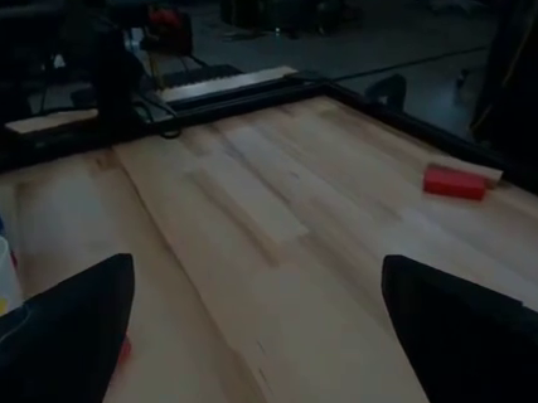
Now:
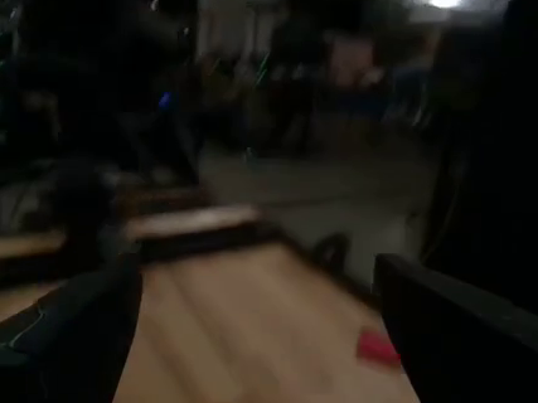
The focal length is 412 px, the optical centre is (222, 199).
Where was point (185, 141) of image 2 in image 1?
moved
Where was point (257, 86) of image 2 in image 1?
out of view
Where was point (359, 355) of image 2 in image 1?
[427, 190]
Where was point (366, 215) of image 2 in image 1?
[411, 84]
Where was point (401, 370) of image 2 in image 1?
[475, 200]
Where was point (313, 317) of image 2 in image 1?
[372, 159]
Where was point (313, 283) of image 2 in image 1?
[368, 129]
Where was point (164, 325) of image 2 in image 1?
[214, 178]
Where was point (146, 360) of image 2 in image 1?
[201, 209]
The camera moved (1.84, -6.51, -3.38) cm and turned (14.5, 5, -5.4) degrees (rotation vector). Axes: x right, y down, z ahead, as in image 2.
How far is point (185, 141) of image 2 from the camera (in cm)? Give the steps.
Same point in image 1: it moved, so can't triangulate
Depth ≈ 33.7 cm
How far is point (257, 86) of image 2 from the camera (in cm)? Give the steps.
Same point in image 1: out of view, so can't triangulate
Depth ≈ 521.9 cm
